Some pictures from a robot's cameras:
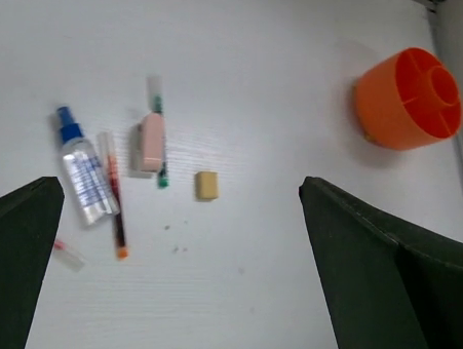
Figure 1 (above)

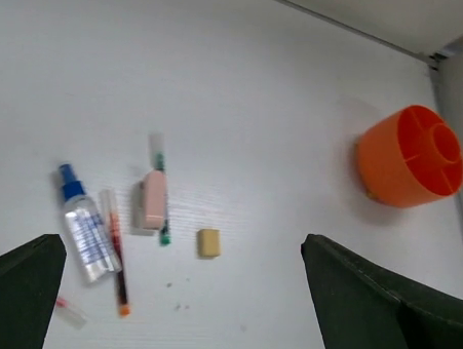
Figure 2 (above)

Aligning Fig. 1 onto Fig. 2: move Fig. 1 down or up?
down
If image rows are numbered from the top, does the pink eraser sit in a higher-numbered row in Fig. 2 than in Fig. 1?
yes
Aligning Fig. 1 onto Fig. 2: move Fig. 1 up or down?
down
